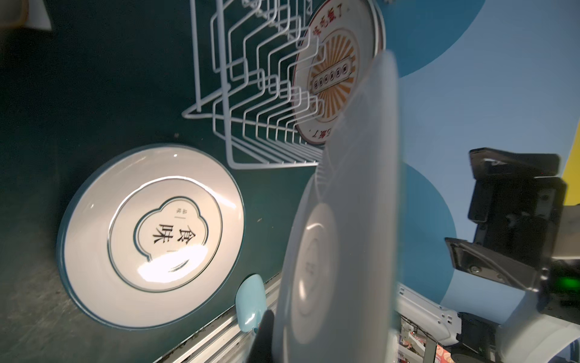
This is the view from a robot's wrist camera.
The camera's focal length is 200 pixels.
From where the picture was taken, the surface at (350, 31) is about 28.5 centimeters away.
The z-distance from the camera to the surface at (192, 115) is 25.4 centimeters.
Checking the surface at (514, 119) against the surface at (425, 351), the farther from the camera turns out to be the surface at (514, 119).
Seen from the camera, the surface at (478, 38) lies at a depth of 54.5 centimeters.
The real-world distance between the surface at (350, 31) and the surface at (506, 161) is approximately 24.2 centimeters.
